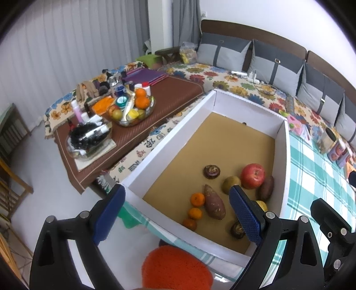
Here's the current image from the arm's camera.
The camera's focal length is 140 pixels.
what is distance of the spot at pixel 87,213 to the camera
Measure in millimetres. 66 mm or so.
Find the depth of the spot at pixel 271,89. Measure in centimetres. I'd say 95.7 cm.
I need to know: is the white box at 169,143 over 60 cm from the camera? No.
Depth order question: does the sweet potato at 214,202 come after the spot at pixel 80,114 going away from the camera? No.
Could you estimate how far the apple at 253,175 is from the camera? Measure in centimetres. Approximately 29.8 cm.
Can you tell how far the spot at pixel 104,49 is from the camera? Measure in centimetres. Somewhere near 184.3 cm.
